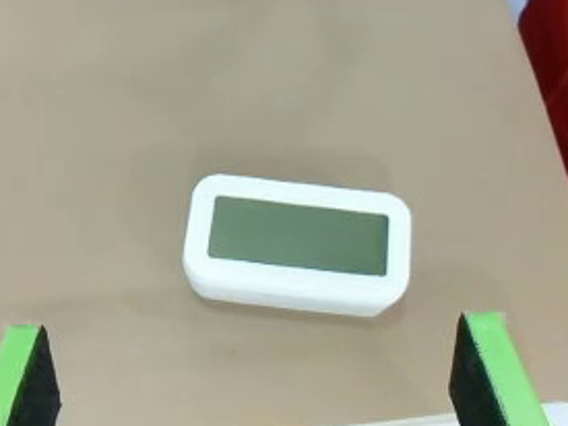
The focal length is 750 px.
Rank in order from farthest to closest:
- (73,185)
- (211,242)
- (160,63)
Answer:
(160,63)
(73,185)
(211,242)

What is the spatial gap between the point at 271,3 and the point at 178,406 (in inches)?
12.30

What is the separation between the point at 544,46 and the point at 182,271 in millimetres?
415

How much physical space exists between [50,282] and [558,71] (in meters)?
0.475

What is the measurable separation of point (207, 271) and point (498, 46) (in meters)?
0.303

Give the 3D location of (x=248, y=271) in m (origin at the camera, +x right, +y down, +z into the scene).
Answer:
(-0.020, 0.035, 0.445)

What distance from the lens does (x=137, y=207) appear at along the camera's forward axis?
0.503 metres

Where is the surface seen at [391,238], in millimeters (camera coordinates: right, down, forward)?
(66, 16, 459)

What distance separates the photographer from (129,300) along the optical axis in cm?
47.9

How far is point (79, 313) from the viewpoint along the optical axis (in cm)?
47.2

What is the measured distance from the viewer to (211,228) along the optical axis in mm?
453

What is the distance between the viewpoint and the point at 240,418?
1.500 feet

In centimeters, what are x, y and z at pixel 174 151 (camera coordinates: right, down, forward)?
(-7.6, -4.2, 52.1)

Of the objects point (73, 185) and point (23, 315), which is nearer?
point (23, 315)

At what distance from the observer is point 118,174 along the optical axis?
1.674ft

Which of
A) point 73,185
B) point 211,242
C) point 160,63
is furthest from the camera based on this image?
point 160,63

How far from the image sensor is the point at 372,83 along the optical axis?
0.554m

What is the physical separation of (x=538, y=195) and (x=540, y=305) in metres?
0.082

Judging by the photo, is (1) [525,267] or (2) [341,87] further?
(2) [341,87]

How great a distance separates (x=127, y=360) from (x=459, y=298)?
22.1 centimetres

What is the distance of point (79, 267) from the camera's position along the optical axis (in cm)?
48.4

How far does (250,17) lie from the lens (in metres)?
0.568
